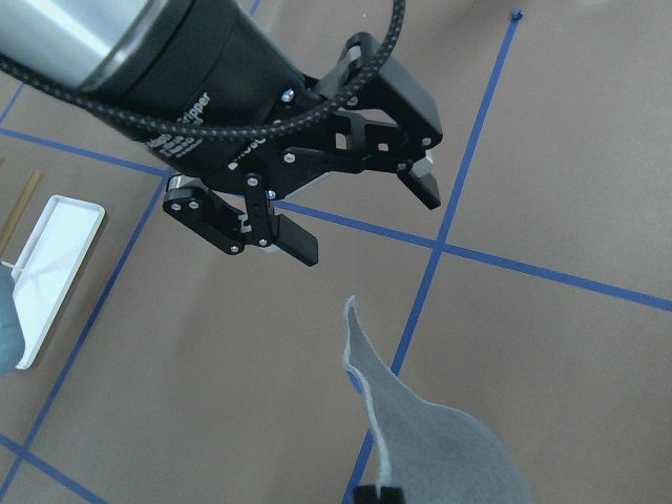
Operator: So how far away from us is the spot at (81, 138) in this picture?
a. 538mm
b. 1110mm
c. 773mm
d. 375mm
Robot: c. 773mm
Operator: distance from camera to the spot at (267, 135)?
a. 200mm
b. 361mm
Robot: a. 200mm
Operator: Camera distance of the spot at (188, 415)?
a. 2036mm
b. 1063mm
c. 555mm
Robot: c. 555mm
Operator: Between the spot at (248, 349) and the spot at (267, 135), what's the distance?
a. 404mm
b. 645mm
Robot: a. 404mm
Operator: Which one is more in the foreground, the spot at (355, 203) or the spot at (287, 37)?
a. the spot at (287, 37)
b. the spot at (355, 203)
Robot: b. the spot at (355, 203)
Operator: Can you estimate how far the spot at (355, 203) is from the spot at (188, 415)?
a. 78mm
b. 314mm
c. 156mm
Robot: b. 314mm
